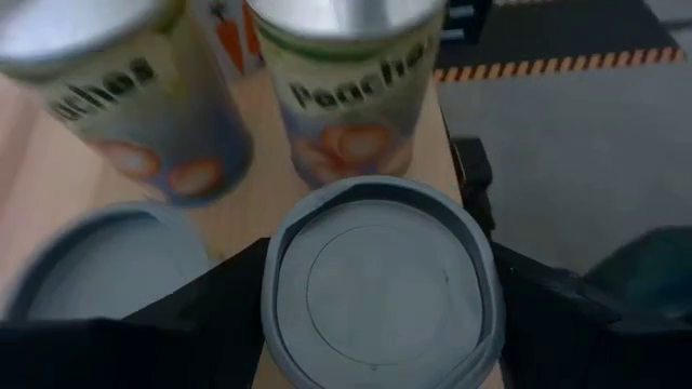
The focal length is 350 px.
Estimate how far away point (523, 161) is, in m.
1.30
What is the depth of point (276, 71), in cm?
11.9
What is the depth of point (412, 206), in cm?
10.3
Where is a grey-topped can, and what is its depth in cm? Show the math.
Location: (383, 306)
Endpoints: (264, 282), (497, 282)
Apparent size = 497 - 264 = 233 px
Physical size ~ 5.9 cm
Distance from the camera = focal length * physical size / apparent size = 350 * 5.9 / 233 = 8.9 cm
